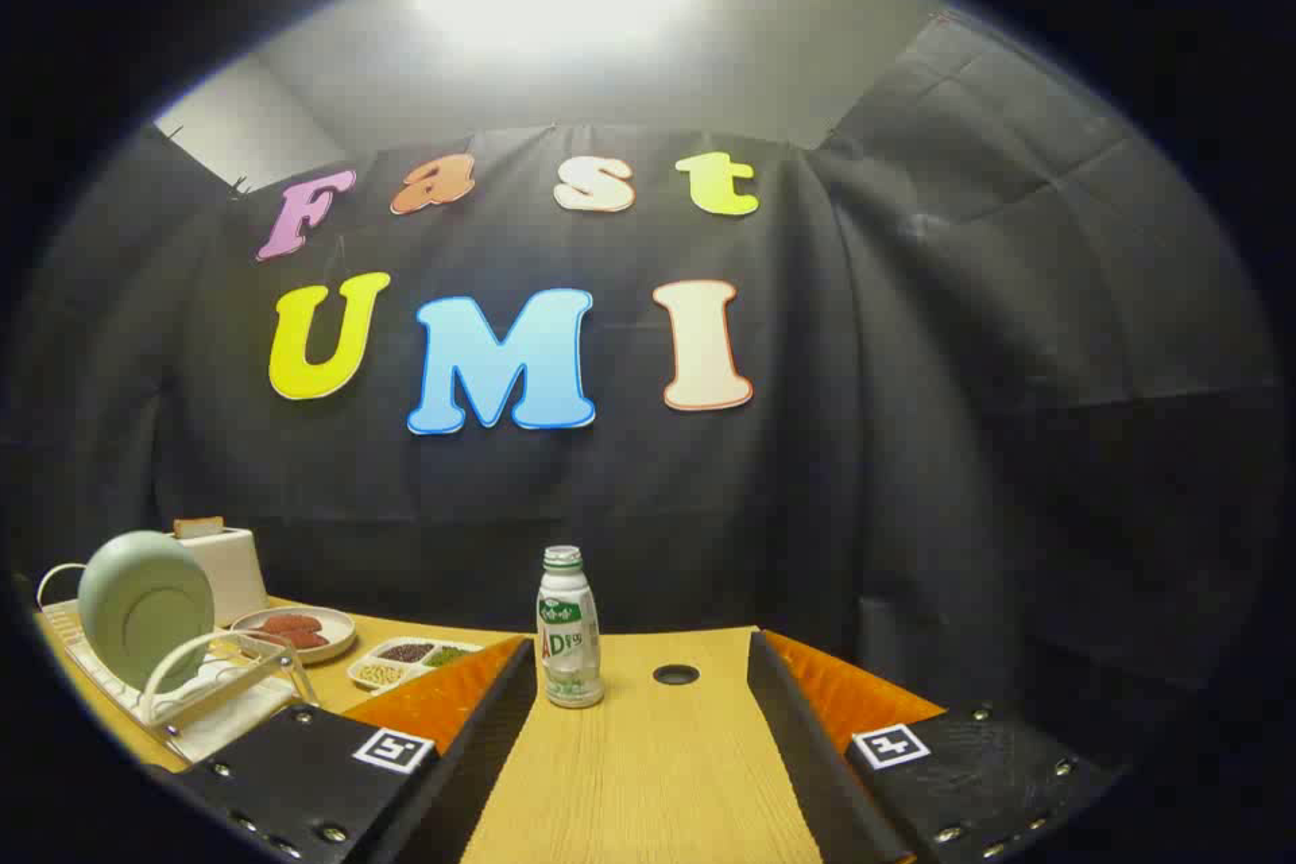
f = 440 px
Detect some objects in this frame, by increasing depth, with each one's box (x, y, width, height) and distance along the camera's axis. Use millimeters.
white green bottle: [537, 546, 67, 162]; 389 mm
white divided tray: [348, 636, 133, 57]; 393 mm
white plate: [231, 605, 125, 60]; 502 mm
yellow letter U: [270, 272, 121, 128]; 666 mm
orange letter a: [390, 154, 85, 60]; 727 mm
blue letter M: [407, 288, 189, 147]; 744 mm

